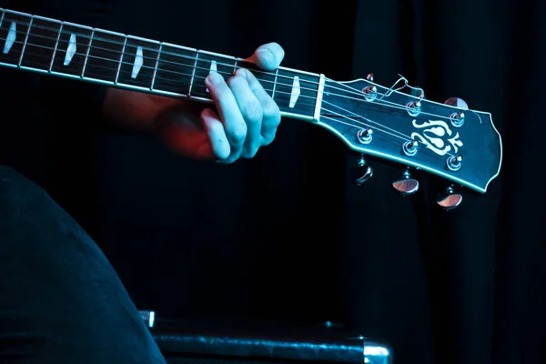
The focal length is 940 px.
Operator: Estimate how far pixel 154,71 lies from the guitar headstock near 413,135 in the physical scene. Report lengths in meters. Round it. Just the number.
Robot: 0.20
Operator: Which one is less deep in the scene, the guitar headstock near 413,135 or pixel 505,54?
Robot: guitar headstock near 413,135
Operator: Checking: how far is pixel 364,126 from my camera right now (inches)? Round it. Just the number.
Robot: 29
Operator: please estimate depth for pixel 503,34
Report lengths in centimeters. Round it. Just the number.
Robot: 90
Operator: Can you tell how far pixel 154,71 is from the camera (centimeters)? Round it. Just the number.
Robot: 71
